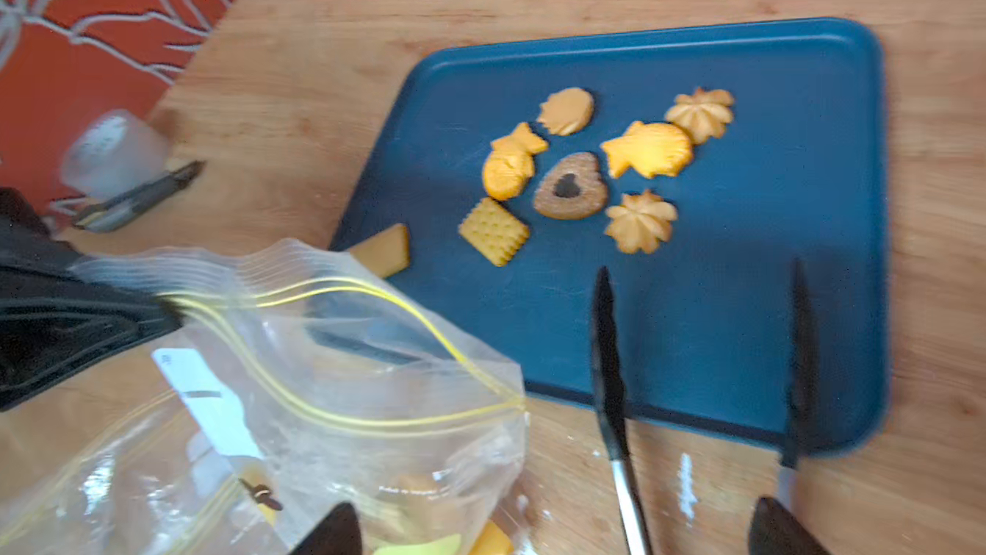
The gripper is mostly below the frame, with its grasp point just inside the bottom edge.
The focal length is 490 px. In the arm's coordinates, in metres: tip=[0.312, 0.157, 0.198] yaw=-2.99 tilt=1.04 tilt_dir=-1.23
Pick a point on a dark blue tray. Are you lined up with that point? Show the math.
Dark blue tray: pixel (781, 190)
Spot straight below the gripper: (674, 551)
Gap right in the picture ≈ 0.087 m
Gap up in the picture ≈ 0.180 m
Picture right, in the arm's axes = (cos(yaw), sin(yaw)) = (cos(-2.99), sin(-2.99)) = (-0.989, -0.151)
Picture up, in the arm's axes = (-sin(yaw), cos(yaw)) = (0.151, -0.989)
Move = gap right × picture right + gap up × picture up = 0.087 × (-0.989, -0.151) + 0.180 × (0.151, -0.989) = (-0.059, -0.191) m
Goal = tip + move = (0.312, 0.157) + (-0.059, -0.191) = (0.253, -0.034) m
Length of the move = √((-0.059)² + (-0.191)²) = 0.200 m
Lined up (within 0.02 m)? 0.200 ≥ 0.02, so no
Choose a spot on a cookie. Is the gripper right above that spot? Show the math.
Cookie: pixel (570, 196)
Spot straight below the gripper: (674, 551)
Gap right in the picture ≈ -0.046 m
Gap up in the picture ≈ 0.198 m
Picture right, in the arm's axes = (cos(yaw), sin(yaw)) = (cos(-2.99), sin(-2.99)) = (-0.989, -0.151)
Picture up, in the arm's axes = (-sin(yaw), cos(yaw)) = (0.151, -0.989)
Move = gap right × picture right + gap up × picture up = -0.046 × (-0.989, -0.151) + 0.198 × (0.151, -0.989) = (0.075, -0.189) m
Goal = tip + move = (0.312, 0.157) + (0.075, -0.189) = (0.387, -0.032) m
Length of the move = √(0.075² + (-0.189)²) = 0.203 m
Lined up (within 0.02 m)? 0.203 ≥ 0.02, so no
